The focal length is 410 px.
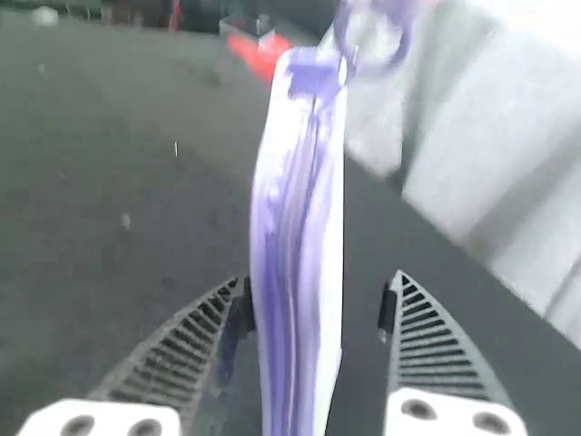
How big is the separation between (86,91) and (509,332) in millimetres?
512

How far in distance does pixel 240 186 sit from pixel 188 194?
58 millimetres

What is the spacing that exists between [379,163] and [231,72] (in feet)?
0.863

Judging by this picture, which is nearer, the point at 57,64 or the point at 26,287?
the point at 26,287

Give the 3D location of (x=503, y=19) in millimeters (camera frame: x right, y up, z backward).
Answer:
(271, 240, -513)

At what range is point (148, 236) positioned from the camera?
1.116 ft

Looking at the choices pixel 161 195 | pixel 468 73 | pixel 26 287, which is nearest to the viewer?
pixel 26 287

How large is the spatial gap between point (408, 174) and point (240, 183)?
26.0cm

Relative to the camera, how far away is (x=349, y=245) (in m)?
0.415

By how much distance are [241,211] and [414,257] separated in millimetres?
191

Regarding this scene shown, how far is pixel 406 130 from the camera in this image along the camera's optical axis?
1.853 feet

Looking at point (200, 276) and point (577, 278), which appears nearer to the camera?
point (200, 276)

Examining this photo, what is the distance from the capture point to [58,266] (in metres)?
0.293

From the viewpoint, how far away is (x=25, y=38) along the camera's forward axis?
50.5 cm

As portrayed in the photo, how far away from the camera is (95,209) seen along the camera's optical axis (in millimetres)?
343

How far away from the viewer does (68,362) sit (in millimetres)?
249

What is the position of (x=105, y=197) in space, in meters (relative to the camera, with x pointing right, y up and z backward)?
(-0.155, 0.013, -0.356)

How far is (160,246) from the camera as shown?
13.24 inches

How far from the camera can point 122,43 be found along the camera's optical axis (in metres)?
0.580

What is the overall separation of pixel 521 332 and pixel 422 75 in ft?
1.115

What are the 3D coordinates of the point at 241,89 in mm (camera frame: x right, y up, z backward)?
(-65, 178, -595)

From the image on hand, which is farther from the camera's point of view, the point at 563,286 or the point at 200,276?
the point at 563,286

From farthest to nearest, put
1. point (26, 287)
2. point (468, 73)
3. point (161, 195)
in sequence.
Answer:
point (468, 73) → point (161, 195) → point (26, 287)
